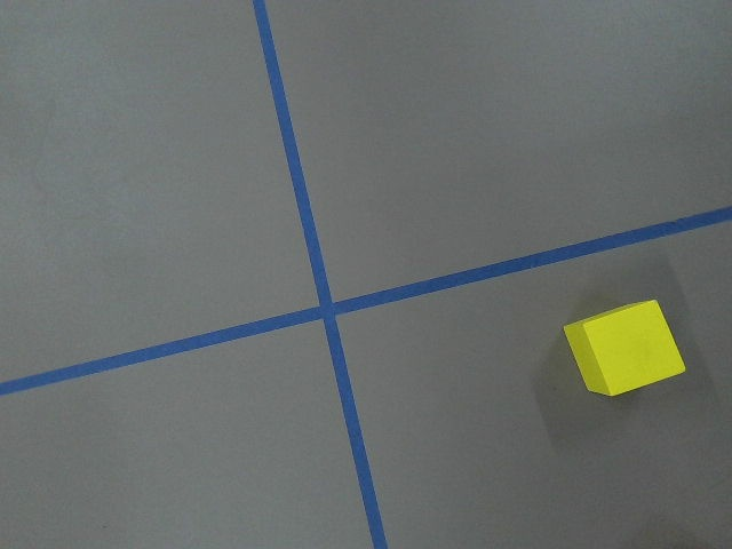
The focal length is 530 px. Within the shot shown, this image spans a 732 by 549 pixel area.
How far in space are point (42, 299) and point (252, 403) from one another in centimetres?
19.6

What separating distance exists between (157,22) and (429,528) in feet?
1.53

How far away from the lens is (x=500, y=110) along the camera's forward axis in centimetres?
41.7

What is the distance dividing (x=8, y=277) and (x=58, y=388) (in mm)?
104

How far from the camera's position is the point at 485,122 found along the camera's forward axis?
41.7 cm

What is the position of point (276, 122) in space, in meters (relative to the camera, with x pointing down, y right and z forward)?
(-0.126, -0.073, 0.433)

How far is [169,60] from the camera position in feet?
1.47

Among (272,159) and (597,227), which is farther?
(272,159)

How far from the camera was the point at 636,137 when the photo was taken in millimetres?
405

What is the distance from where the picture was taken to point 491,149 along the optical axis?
41.5 cm

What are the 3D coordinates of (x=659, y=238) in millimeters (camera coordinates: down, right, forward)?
(-29, 219, 396)

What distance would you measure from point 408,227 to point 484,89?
0.409 ft

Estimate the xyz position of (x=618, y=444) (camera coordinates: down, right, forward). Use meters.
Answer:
(0.122, 0.183, 0.385)

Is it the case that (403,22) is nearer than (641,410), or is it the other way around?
(641,410)

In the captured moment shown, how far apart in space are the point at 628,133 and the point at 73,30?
0.47 m

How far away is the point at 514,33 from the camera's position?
1.386 feet

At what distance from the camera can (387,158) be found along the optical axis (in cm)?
42.2

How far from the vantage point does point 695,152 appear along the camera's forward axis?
1.312 feet

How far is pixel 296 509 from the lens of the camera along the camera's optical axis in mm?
400

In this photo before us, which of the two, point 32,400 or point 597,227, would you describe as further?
point 32,400

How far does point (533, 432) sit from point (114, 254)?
357 mm
